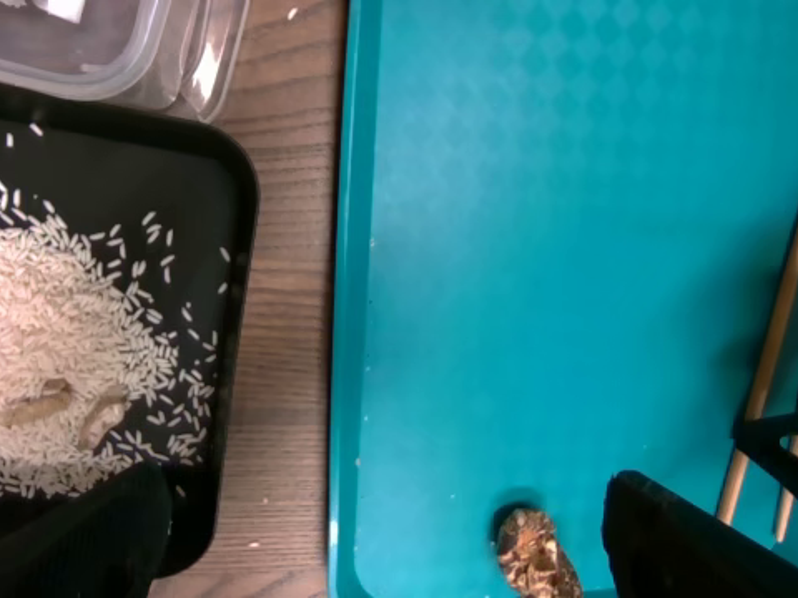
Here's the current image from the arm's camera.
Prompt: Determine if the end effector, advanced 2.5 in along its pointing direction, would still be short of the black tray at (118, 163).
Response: Yes.

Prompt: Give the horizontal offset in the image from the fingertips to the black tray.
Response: Left: 4.4 in.

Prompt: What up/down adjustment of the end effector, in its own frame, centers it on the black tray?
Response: Up: 1.0 in.

